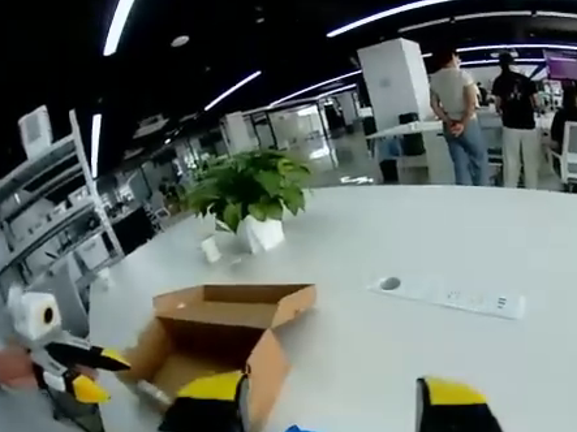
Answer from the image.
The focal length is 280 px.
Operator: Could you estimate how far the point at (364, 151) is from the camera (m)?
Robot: Seen from the camera, the point at (364, 151) lies at a depth of 5.39 metres.
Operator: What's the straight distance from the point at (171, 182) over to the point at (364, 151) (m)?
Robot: The 3D distance between the point at (171, 182) and the point at (364, 151) comes to 4.21 metres.
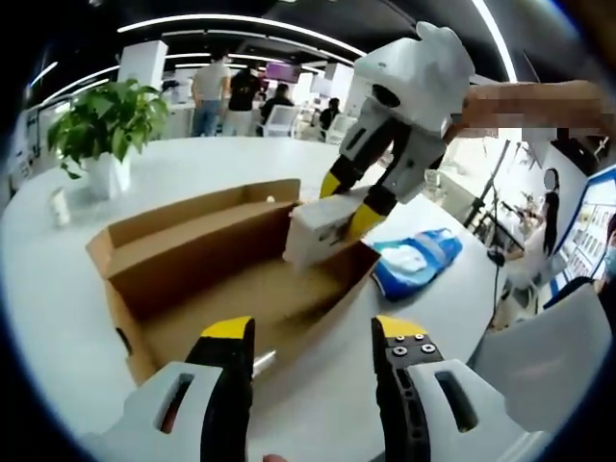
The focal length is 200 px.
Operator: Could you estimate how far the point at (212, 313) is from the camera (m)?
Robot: Seen from the camera, the point at (212, 313) lies at a depth of 0.22 metres.
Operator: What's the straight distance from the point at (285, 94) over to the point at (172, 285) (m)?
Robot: The 3D distance between the point at (285, 94) and the point at (172, 285) comes to 2.89 metres.
